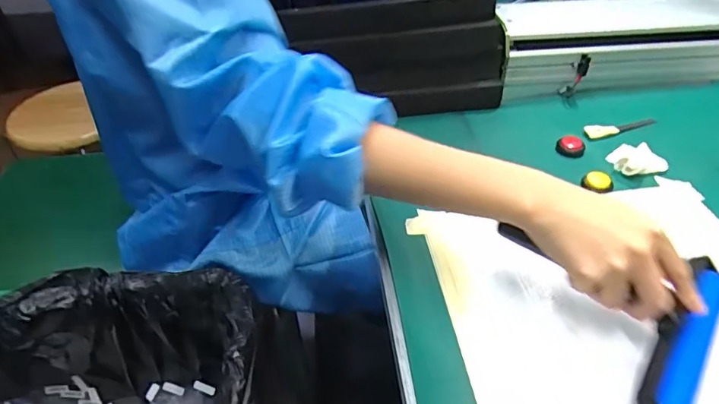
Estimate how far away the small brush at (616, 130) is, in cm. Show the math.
Opposite edges: (582, 130), (656, 122)
Physical size across the view ≈ 9.2 cm
Size in the image = √((656 − 582)² + (130 − 122)²) = 74 px
Focal length ≈ 500 px
Distance from the camera = focal length × physical size / size in the image = 500 × 9.2 / 74 = 62.2 cm
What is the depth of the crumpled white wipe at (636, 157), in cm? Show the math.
Opposite edges: (606, 161), (661, 157)
Physical size across the view ≈ 6.0 cm
Size in the image = √((661 − 606)² + (161 − 157)²) = 55 px
Distance from the camera = focal length × physical size / size in the image = 500 × 6.0 / 55 = 54.5 cm
